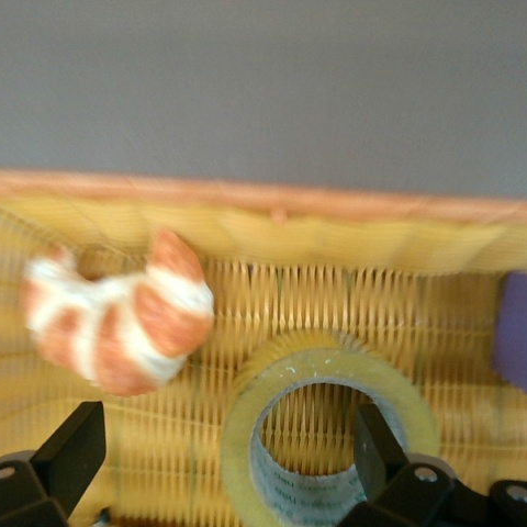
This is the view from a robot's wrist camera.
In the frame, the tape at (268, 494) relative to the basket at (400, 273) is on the left.
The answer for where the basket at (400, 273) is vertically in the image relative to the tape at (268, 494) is up.
